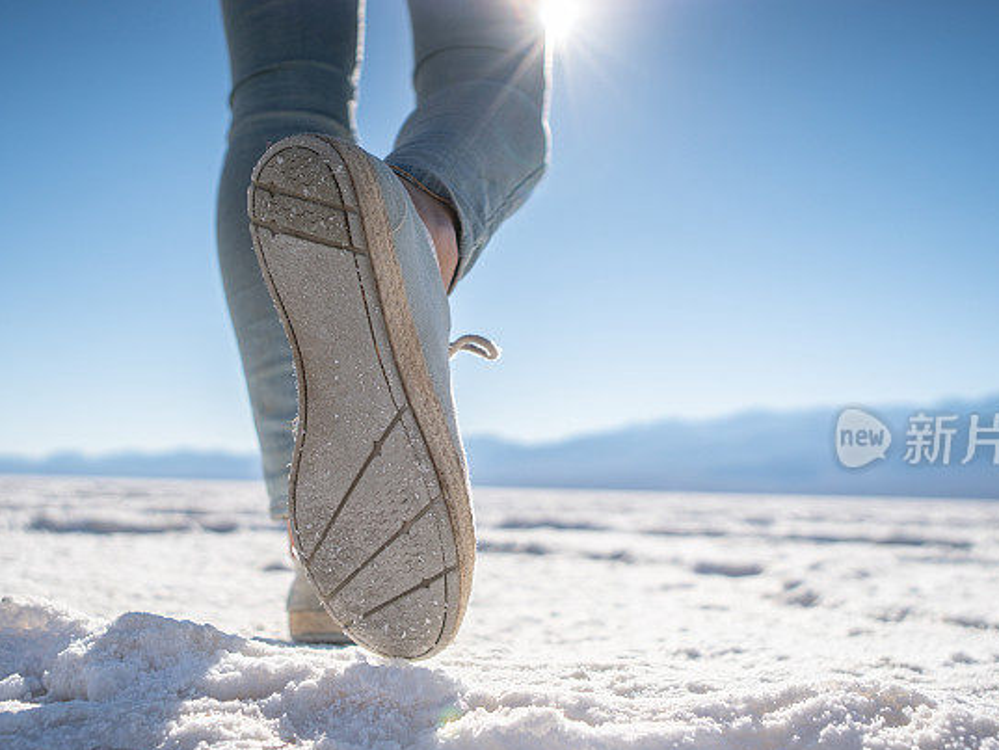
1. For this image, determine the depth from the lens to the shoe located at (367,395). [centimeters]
Close to 42.0 cm.
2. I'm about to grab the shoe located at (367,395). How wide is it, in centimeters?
I'd estimate 9.7 cm.
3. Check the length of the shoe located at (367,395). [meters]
It measures roughly 0.255 m.
